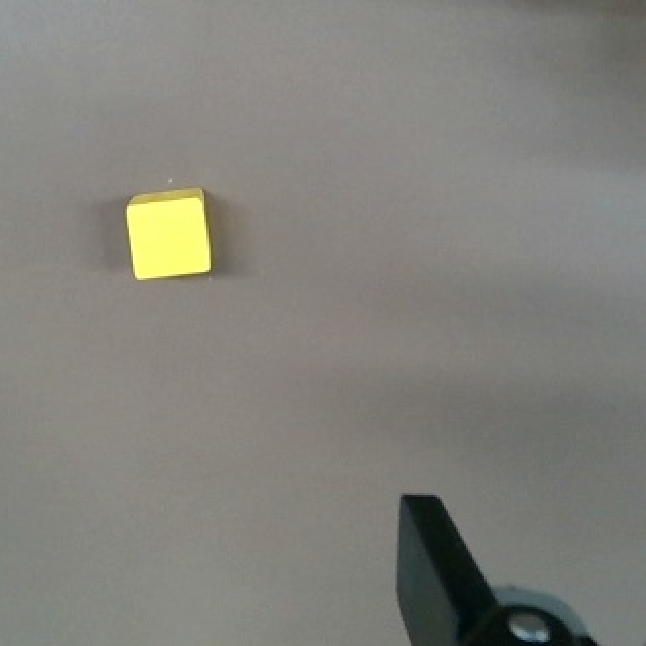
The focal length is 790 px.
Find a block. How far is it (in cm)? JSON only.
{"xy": [166, 238], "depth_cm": 51.2}
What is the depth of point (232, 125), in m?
0.549
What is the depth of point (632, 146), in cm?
54.3
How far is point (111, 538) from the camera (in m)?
0.608
